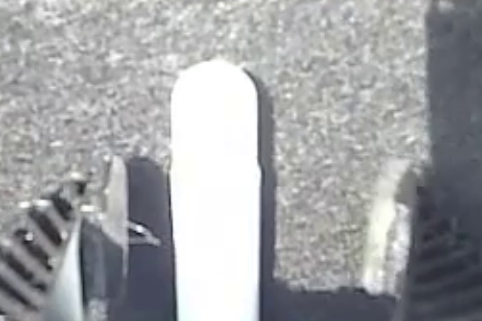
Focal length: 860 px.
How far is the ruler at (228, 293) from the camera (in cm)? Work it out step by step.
Actual size: about 1.3 cm
Opposite edges: (175, 297), (259, 292)
Apparent size = sqrt((259 - 175)^2 + (297 - 292)^2) = 84 px
Depth = focal length * actual size / apparent size = 860 * 1.3 / 84 = 13.3 cm
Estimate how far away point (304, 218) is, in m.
0.136
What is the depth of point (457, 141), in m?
0.130
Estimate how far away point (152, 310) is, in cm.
14.2
